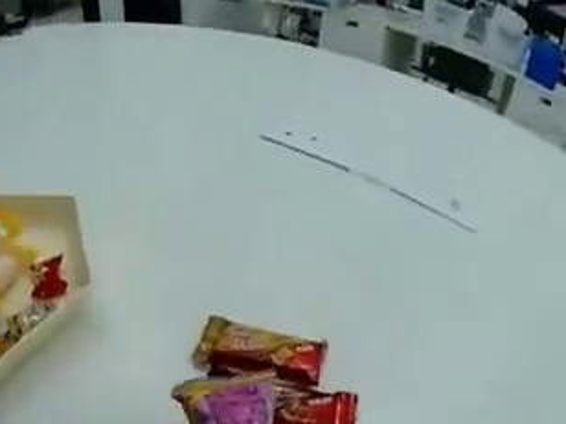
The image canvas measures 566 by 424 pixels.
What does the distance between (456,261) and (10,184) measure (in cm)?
50.3

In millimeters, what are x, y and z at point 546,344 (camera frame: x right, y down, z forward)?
(257, 107, 295)

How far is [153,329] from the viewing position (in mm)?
254

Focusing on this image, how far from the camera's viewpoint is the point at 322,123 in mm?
579

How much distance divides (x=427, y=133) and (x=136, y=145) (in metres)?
0.46

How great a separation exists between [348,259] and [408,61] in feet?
9.17

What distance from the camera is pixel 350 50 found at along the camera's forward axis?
2.21 metres

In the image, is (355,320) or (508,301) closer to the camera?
(355,320)

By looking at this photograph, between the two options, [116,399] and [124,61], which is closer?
[116,399]

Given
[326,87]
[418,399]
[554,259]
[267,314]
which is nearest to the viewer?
[418,399]

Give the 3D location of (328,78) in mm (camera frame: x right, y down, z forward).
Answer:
(99, -288, 791)

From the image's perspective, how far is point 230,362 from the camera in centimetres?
23.5

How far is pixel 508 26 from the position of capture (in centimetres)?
181.0

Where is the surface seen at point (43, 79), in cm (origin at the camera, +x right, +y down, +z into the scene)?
(-50.9, -32.8, 71.7)

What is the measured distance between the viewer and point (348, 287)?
1.031 ft

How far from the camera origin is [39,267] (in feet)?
0.86

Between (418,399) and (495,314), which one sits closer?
(418,399)

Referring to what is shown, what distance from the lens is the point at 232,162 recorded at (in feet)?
1.48

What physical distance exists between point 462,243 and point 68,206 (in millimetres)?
393

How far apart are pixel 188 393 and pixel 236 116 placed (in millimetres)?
483

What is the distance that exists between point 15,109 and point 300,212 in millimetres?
569

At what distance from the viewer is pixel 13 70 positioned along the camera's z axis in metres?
0.81

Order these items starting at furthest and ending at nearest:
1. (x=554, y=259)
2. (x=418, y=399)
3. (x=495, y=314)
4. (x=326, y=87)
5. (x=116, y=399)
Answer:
(x=326, y=87) > (x=554, y=259) > (x=495, y=314) > (x=418, y=399) > (x=116, y=399)
